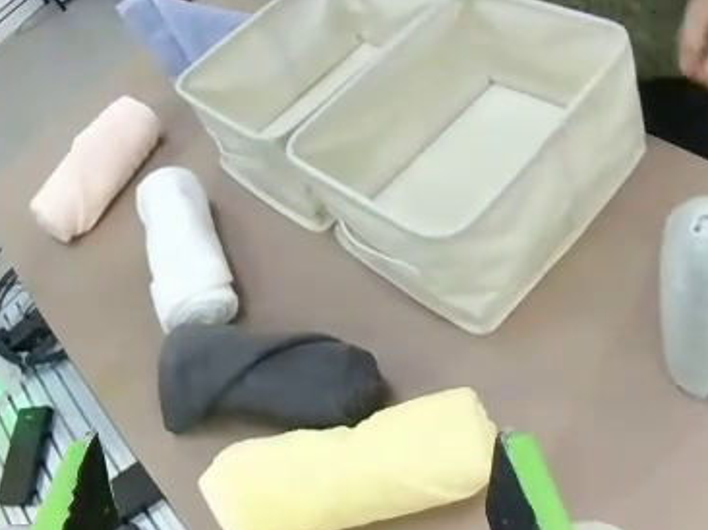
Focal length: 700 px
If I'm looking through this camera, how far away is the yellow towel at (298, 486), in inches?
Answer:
Roughly 20.2 inches
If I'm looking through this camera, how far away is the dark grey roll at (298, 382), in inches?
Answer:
Roughly 22.9 inches
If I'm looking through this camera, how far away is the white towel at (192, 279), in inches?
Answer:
Roughly 27.5 inches
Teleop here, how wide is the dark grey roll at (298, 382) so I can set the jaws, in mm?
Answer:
Roughly 76 millimeters
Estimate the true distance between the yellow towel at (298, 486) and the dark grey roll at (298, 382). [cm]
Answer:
Roughly 9.7 centimeters
